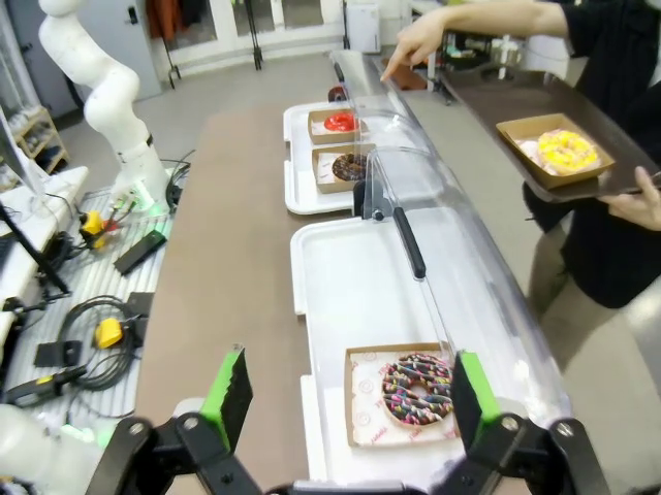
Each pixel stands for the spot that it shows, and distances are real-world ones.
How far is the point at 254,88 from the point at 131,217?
8.912ft

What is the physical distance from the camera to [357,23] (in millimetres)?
3331

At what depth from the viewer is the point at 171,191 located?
100.0cm

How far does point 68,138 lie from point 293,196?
161.25 inches

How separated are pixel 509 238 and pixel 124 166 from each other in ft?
5.624

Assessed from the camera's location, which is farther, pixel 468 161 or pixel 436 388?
pixel 468 161

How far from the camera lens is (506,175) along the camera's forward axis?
2.107 m

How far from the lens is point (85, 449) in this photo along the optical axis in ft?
1.575

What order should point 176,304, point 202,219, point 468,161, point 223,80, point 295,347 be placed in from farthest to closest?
point 223,80
point 468,161
point 202,219
point 176,304
point 295,347

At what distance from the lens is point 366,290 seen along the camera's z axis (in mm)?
568

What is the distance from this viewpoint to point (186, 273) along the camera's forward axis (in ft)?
2.076

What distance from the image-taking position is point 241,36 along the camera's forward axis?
3594mm

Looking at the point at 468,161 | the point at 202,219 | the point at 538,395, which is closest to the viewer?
the point at 538,395

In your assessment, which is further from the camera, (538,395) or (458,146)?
(458,146)

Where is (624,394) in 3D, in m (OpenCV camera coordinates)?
(1.211, 0.577, 1.131)

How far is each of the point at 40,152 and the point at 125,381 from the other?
3475mm

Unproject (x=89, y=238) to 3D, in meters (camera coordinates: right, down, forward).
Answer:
(-0.663, -0.045, 0.879)

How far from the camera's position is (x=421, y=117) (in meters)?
2.669

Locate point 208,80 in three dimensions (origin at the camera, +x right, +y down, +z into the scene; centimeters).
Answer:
(-133.2, -188.2, 360.1)

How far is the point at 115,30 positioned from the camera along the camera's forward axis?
2.828 meters

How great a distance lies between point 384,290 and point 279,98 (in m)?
2.879

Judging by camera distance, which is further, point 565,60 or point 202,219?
point 565,60

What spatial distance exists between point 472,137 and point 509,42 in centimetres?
110.1
